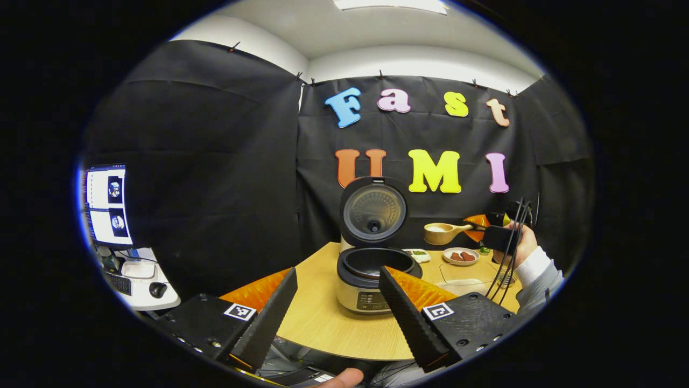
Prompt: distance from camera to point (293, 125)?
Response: 106.3 centimeters

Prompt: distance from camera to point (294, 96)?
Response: 104.3 centimeters

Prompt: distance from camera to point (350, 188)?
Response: 49.8 centimeters

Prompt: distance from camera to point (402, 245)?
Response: 98.9 centimeters

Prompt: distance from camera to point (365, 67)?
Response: 109.2 centimeters

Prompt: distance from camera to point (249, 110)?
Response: 76.7 centimeters

